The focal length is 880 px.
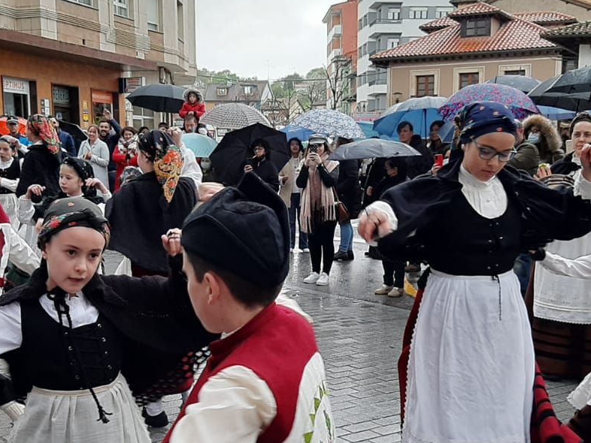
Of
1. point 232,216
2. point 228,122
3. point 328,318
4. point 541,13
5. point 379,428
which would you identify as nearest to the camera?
point 232,216

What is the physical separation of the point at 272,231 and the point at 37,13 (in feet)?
93.2

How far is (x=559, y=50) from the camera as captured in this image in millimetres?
42802

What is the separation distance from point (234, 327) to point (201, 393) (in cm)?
24

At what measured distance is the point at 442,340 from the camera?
419cm

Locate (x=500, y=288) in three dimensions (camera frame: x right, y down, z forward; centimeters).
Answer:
(98, 32, 423)

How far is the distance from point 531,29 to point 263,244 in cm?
5412

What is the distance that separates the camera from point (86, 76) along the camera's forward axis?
105ft

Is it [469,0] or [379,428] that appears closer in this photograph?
[379,428]

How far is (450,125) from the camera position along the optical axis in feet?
30.7

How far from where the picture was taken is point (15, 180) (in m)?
11.3

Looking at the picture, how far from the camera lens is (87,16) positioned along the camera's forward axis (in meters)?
31.6

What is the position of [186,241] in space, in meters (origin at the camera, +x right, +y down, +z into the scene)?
(-0.28, 0.05, 2.25)

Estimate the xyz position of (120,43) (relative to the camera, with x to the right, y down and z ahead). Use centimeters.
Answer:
(-667, -673, 3433)

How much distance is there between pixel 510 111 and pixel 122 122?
3126cm

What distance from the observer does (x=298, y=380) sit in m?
2.13

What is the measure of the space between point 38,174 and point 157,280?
635 centimetres

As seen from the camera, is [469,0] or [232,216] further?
[469,0]

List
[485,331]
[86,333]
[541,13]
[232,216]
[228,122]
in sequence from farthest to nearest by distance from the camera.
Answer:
[541,13]
[228,122]
[485,331]
[86,333]
[232,216]

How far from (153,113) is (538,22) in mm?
27408

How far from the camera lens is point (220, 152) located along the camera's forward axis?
9607 millimetres

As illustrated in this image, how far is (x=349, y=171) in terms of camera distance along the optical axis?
586 inches

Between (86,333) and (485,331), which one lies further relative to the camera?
(485,331)
